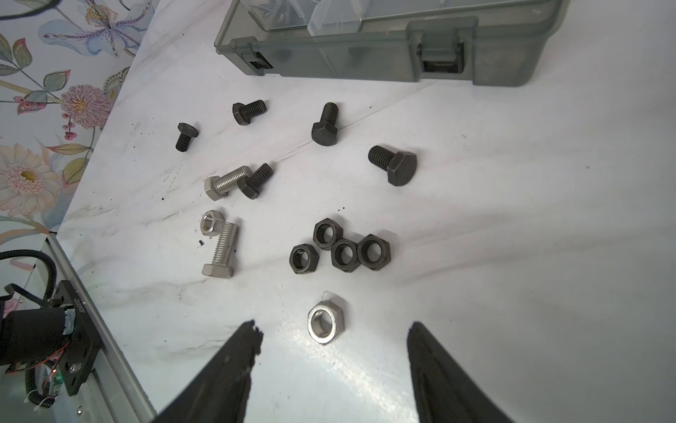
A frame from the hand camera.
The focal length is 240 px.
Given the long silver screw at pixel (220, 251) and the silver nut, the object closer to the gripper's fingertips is the silver nut.
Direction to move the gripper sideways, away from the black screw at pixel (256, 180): right.
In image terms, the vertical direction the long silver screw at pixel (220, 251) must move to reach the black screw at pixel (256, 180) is up.
